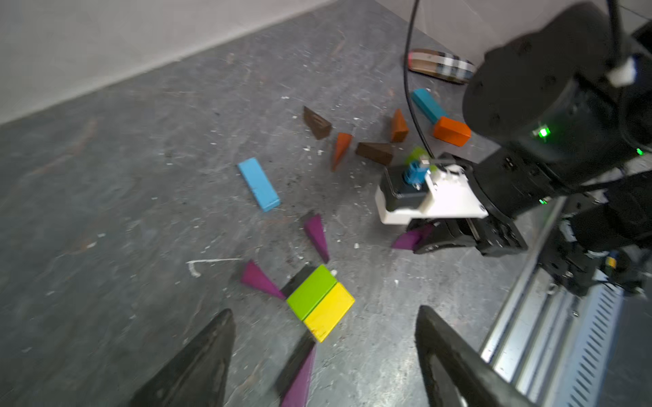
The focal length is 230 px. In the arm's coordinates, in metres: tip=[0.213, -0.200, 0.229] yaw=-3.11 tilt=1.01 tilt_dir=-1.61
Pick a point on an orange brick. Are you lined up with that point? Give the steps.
Orange brick: pixel (452, 131)
Where the gripper would land if it went straight down: (306, 333)
Error right in the image ≈ 0.264 m
Error up in the image ≈ 0.314 m
Image right, in the arm's axes = (cos(yaw), sin(yaw)) = (cos(-3.11), sin(-3.11)) = (-1.000, -0.032)
Image up, in the arm's axes = (-sin(yaw), cos(yaw)) = (0.032, -1.000)
Move = error right × image right + error up × image up = 0.264 × (-1.000, -0.032) + 0.314 × (0.032, -1.000) = (-0.254, -0.322) m
New position = tip + move = (0.213, -0.200) + (-0.254, -0.322) = (-0.041, -0.522) m
Length of the move = √((-0.254)² + (-0.322)²) = 0.410 m
Lined up (within 0.02 m)? 0.410 ≥ 0.02, so no
